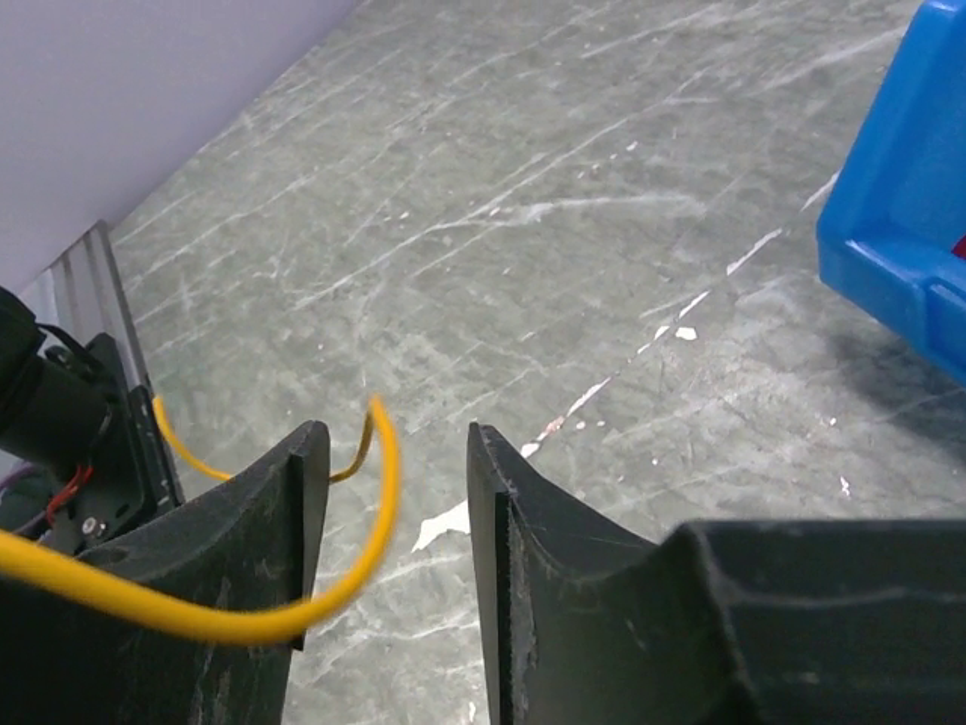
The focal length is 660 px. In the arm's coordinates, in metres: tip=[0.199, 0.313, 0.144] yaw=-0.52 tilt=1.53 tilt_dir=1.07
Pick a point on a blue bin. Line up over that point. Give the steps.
Blue bin: pixel (950, 151)
Spot straight below the gripper: (577, 606)
Error right in the picture: about 0.154 m
Error up in the picture: about 0.097 m
Picture right, in the arm's axes = (cos(yaw), sin(yaw)) = (cos(-0.52), sin(-0.52)) = (0.868, -0.497)
Picture up, in the arm's axes = (-sin(yaw), cos(yaw)) = (0.497, 0.868)
Move = error right * picture right + error up * picture up = 0.154 * (0.868, -0.497) + 0.097 * (0.497, 0.868) = (0.182, 0.008) m
Target = tip + move = (0.199, 0.313) + (0.182, 0.008) = (0.381, 0.321) m
Length of the move = sqrt(0.182^2 + 0.008^2) = 0.182 m
Lined up already (within 0.02 m)? 0.182 >= 0.02, so no
